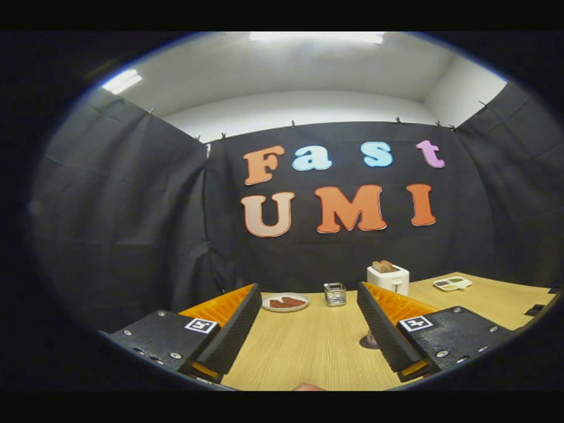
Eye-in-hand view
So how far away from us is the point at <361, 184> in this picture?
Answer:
86.0 centimetres.
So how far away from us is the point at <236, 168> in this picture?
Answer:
105.1 centimetres.
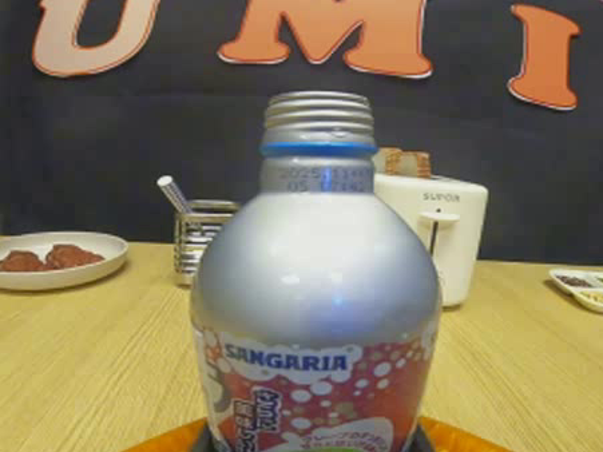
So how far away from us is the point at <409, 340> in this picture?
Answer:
9.5 centimetres.
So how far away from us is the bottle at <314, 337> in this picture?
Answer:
8.8 centimetres.
